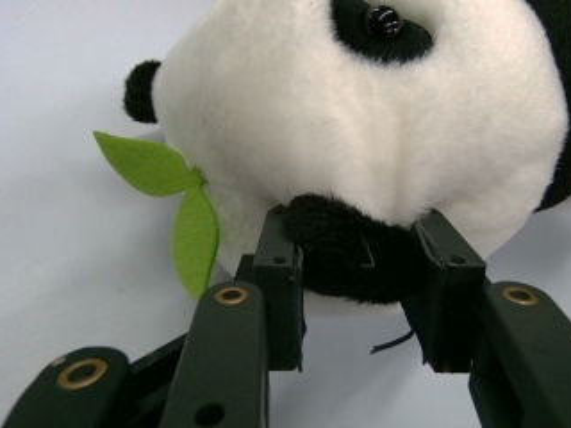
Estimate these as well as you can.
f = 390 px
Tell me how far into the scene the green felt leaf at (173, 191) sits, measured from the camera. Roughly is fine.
0.13 m
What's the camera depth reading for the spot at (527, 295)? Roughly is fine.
0.07 m
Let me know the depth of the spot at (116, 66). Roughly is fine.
0.20 m
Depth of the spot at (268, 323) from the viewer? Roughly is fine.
0.08 m
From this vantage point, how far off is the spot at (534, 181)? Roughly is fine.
0.11 m
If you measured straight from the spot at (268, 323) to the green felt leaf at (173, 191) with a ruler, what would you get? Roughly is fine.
0.07 m
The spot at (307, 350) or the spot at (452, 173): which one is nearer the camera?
The spot at (452, 173)
